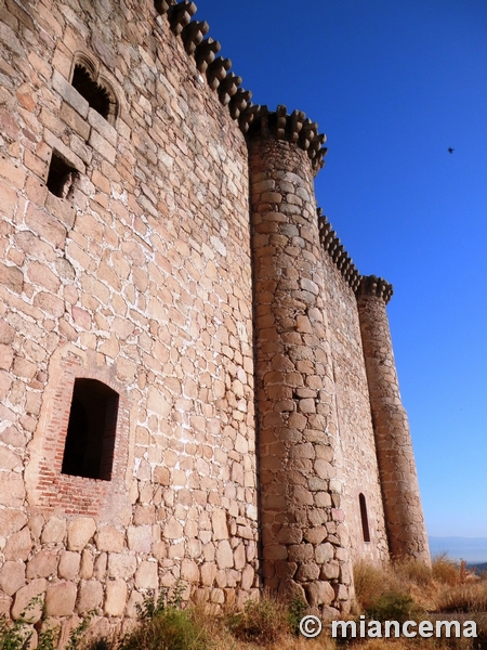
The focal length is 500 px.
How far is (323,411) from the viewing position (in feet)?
25.8

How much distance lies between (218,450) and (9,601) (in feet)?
10.8

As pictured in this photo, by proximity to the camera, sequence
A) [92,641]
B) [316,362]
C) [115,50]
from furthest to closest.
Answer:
[316,362] > [115,50] > [92,641]

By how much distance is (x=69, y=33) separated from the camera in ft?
19.1

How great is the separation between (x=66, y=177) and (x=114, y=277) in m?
1.16

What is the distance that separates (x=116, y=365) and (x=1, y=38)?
3.37m

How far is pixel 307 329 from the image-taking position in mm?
8406

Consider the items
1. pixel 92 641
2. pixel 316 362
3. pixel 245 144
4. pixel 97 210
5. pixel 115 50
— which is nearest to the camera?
pixel 92 641

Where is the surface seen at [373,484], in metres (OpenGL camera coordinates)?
(3.61, -4.41, -13.88)

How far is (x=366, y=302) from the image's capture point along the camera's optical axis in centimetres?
1720

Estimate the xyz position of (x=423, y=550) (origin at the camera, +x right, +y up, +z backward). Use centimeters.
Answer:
(498, -623, -1386)

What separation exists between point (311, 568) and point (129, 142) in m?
6.10

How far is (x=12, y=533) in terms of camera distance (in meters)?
3.81

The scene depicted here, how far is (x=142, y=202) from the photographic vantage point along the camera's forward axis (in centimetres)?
638

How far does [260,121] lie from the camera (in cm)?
1017

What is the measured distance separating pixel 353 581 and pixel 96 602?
14.8 feet

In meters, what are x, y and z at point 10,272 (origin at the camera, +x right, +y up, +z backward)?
(-2.02, 0.45, -4.35)

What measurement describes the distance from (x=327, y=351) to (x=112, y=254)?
4.29 m

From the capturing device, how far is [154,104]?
7199 mm

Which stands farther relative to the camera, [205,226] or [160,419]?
[205,226]

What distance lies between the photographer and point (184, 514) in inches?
225

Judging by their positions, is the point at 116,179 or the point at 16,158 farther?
the point at 116,179

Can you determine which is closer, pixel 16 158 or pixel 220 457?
pixel 16 158
